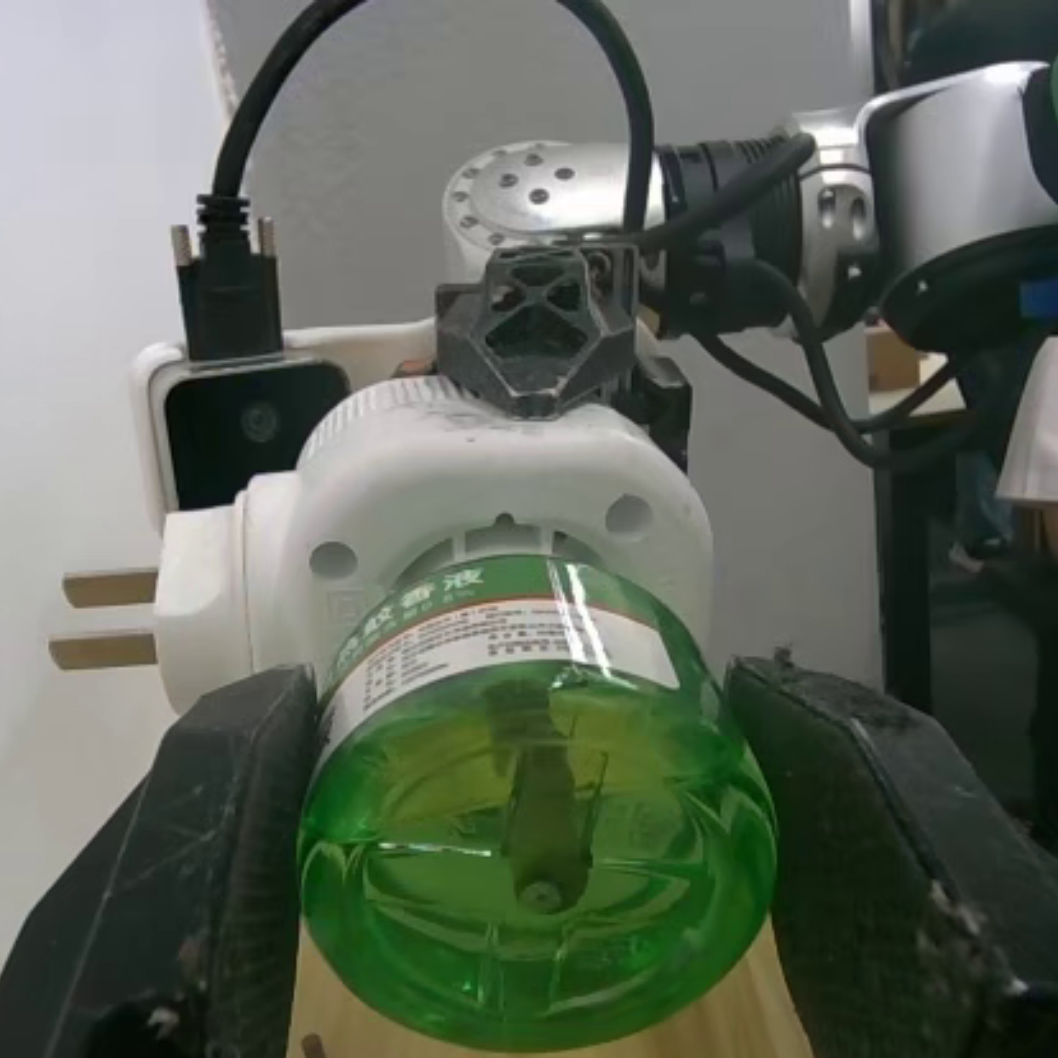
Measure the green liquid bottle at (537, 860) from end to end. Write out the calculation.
Actual size: about 4.6 cm
Endpoints: (537, 558), (537, 1049)
Size in the image = 1049 - 558 = 491 px
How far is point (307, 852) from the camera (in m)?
0.09
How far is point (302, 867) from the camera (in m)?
0.09
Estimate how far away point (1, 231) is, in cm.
43.6
